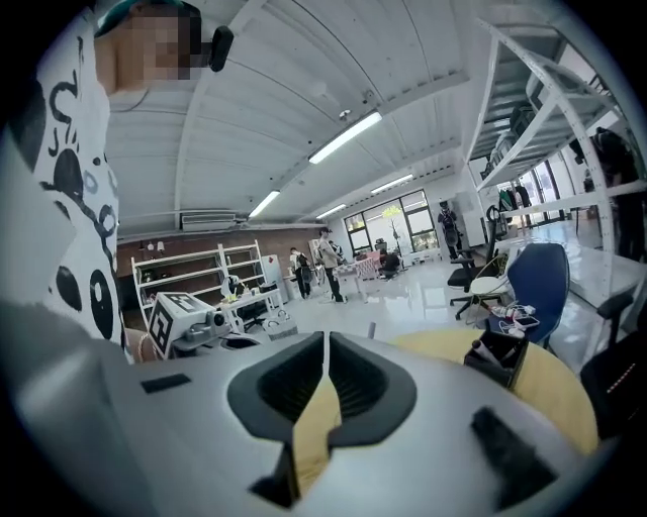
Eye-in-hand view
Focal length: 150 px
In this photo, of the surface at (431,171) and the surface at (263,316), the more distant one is the surface at (431,171).
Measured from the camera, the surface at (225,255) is 12.0 feet away.
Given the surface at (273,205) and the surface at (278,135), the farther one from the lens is the surface at (273,205).
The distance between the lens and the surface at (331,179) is 11.9 feet.
